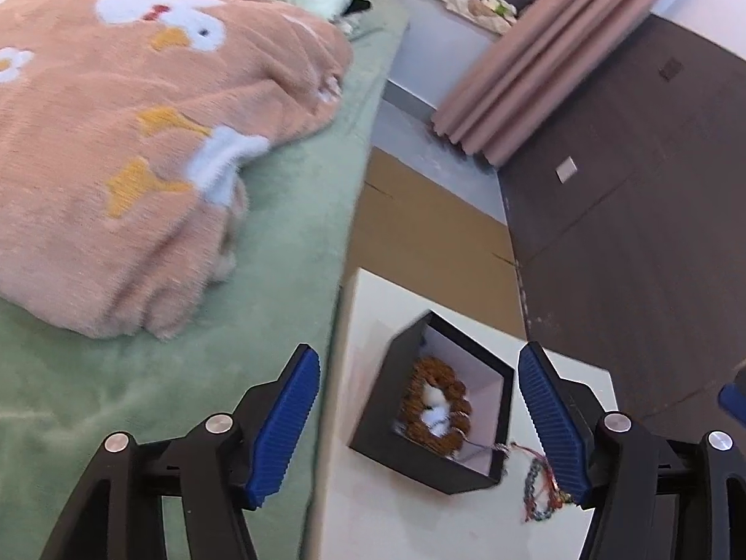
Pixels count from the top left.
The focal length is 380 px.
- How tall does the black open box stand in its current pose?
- 6.2 cm.
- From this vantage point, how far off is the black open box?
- 23.4 cm.
